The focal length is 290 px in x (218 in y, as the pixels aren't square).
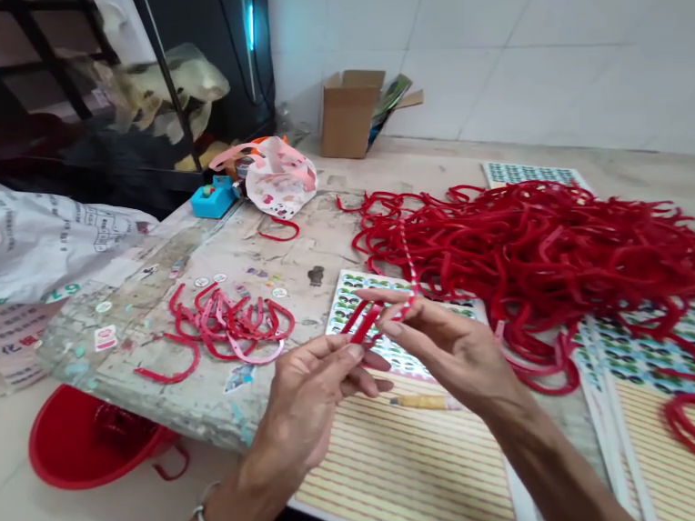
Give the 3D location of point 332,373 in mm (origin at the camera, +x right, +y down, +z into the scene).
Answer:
(-14, 114, 236)

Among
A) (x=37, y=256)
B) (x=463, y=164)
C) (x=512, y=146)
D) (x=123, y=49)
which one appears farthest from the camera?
(x=512, y=146)

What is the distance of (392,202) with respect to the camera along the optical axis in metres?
0.736

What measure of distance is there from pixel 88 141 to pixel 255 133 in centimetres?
66.9

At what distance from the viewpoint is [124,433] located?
0.747 meters

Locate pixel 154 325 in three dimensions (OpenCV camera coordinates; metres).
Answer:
(-0.307, 0.142, 0.416)

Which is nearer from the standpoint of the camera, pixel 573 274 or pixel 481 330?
pixel 481 330

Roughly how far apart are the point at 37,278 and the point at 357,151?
1.035 metres

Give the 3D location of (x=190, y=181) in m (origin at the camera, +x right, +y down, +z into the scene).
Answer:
(-0.537, -0.361, 0.863)

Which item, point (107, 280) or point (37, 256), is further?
point (37, 256)

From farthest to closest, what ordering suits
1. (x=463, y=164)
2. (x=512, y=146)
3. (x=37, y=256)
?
(x=512, y=146) → (x=463, y=164) → (x=37, y=256)

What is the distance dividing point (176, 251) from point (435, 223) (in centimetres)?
50.5

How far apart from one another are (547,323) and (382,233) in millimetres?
294

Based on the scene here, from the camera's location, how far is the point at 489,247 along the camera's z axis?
0.536 metres

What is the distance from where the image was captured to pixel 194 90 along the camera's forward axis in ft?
1.763

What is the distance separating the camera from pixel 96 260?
27.49 inches

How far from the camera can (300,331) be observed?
454mm

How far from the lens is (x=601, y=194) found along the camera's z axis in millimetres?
867

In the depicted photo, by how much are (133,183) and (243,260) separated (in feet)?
2.313

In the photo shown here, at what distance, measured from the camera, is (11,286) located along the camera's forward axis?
526mm

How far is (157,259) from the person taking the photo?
20.26 inches

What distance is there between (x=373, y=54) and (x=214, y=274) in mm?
1000

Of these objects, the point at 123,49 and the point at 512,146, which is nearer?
the point at 123,49
